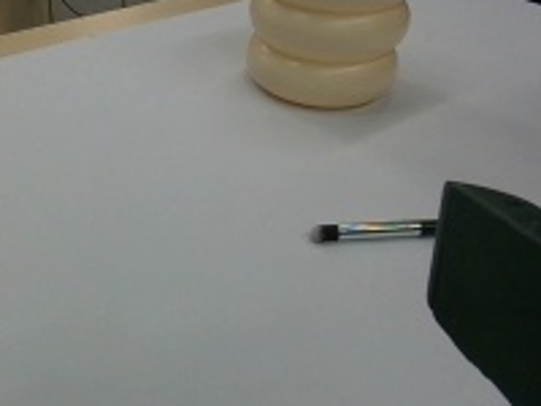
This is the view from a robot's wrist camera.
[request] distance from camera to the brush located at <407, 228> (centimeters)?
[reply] 30.4 centimetres
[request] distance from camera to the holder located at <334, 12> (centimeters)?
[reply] 35.8 centimetres
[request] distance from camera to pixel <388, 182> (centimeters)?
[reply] 34.3 centimetres
